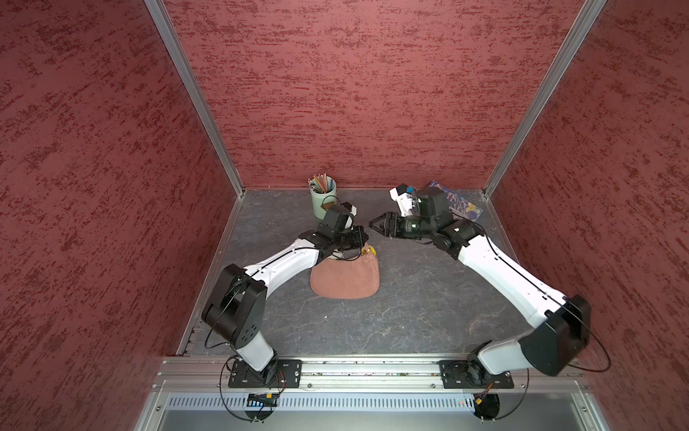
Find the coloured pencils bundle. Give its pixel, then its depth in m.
(322, 183), 1.060 m
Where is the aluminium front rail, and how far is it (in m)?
(361, 374), 0.767 m
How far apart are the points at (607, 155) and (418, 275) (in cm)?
63.9
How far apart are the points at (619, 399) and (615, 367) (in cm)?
7.4
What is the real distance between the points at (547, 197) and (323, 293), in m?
0.845
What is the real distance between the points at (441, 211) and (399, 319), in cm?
44.9
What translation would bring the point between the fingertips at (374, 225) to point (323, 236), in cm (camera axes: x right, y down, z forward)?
-14.2, 2.5, -8.3
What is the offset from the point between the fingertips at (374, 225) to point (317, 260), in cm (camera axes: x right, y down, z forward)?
-15.1, 8.2, -12.1
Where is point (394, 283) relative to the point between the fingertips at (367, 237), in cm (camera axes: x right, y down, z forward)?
10.1, 17.2, 6.7
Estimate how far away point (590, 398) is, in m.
0.727
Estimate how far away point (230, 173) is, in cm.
118.2
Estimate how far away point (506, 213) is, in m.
1.148
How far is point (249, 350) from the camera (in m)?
0.553
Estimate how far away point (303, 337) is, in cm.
82.5
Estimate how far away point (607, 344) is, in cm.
68.8
